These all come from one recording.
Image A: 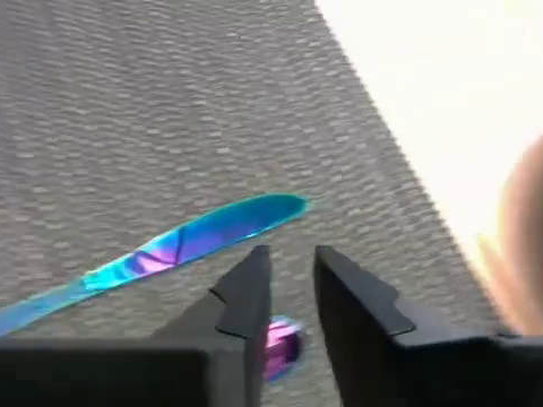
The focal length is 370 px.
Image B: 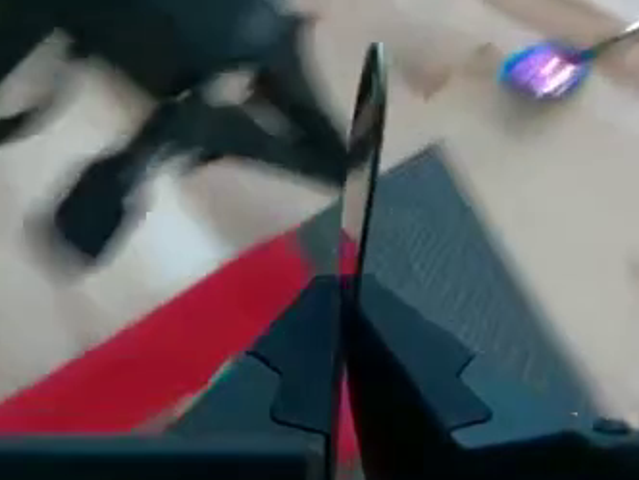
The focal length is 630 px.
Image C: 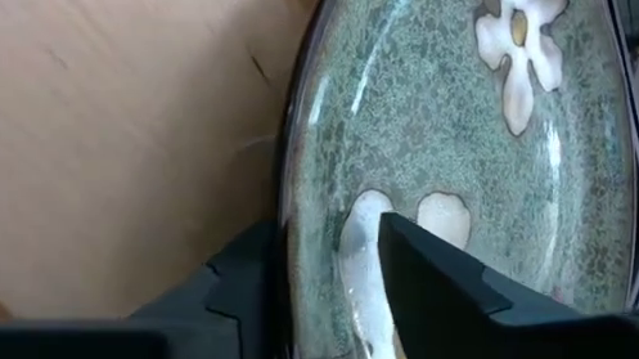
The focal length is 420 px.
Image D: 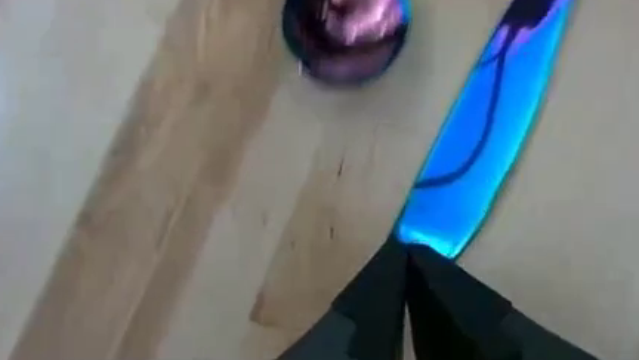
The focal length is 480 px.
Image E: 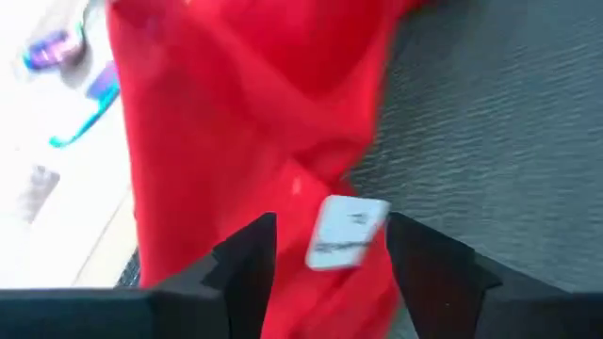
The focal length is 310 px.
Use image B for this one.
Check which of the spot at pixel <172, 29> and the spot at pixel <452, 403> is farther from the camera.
the spot at pixel <172, 29>
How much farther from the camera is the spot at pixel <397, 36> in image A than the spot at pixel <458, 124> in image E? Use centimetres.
3.6 cm
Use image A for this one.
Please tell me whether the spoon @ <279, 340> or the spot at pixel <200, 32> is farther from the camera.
the spot at pixel <200, 32>
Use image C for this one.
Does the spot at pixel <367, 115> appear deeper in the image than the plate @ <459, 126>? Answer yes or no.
no
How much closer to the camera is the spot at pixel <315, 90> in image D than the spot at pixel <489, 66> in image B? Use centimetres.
22.0 cm
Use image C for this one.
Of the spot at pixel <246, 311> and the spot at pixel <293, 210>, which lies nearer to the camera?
the spot at pixel <246, 311>
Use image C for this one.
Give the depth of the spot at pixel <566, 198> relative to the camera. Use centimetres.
approximately 18.3 cm
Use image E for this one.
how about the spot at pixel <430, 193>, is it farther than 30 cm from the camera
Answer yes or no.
no
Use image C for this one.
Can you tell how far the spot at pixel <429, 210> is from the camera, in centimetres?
approximately 13.0 cm
